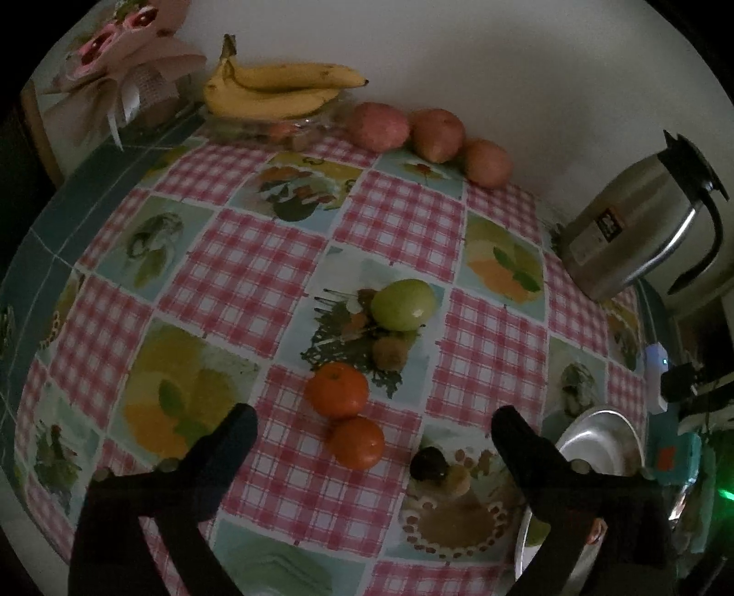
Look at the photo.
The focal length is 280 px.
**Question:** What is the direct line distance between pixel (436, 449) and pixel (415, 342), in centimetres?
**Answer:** 8.9 cm

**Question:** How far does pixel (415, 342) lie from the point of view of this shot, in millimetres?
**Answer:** 232 mm

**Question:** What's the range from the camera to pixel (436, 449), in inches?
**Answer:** 7.3 in

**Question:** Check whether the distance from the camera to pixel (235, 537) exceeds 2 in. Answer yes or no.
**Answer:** Yes

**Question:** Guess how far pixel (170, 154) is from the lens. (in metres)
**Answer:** 0.271 m

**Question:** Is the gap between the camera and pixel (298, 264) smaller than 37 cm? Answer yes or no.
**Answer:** Yes

